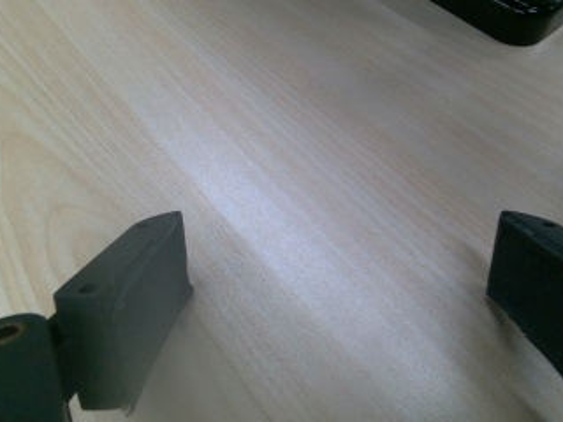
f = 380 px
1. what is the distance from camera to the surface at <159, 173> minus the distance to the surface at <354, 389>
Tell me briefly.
by 3.4 cm
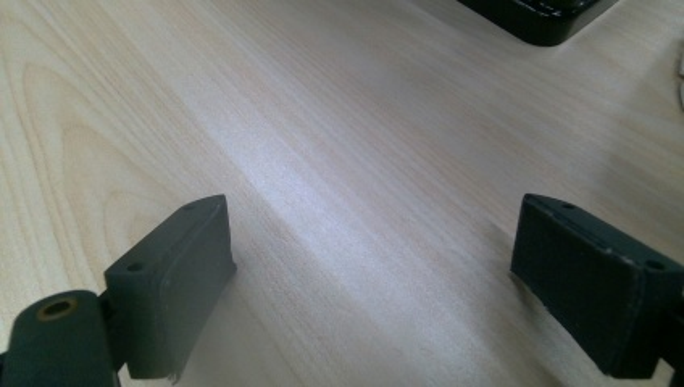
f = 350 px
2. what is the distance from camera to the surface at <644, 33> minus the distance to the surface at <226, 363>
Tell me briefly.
by 5.8 cm
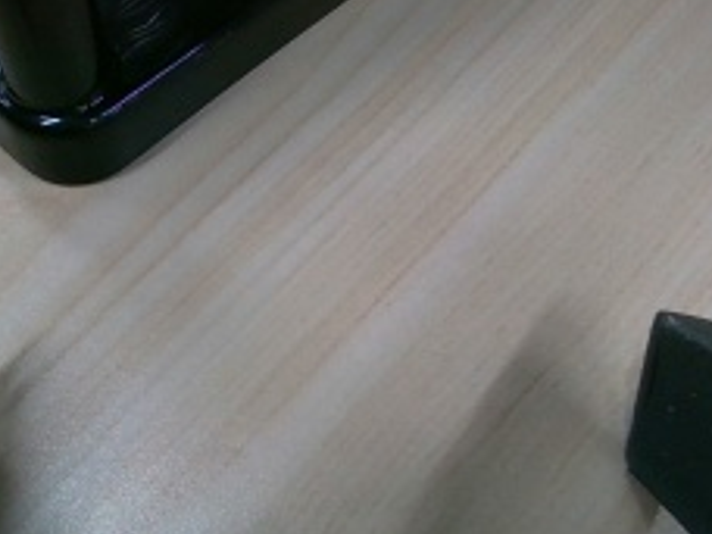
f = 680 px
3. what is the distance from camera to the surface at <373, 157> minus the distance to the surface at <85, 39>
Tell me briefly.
by 2.5 cm
